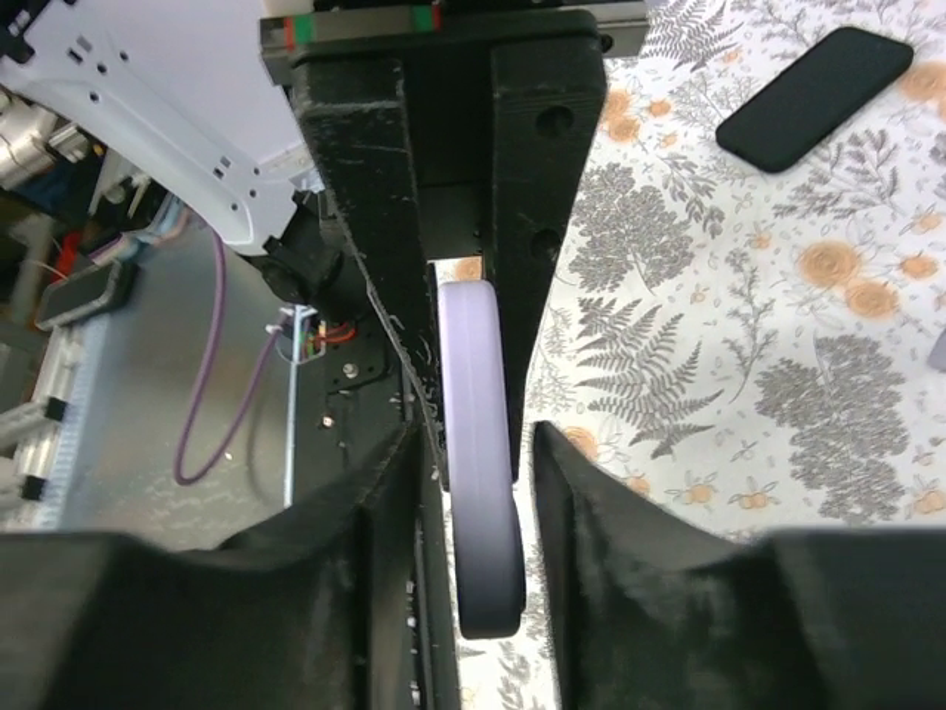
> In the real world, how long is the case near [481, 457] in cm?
7.2 cm.
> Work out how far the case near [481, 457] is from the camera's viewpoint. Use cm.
11.2 cm.
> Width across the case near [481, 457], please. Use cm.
1.2 cm.
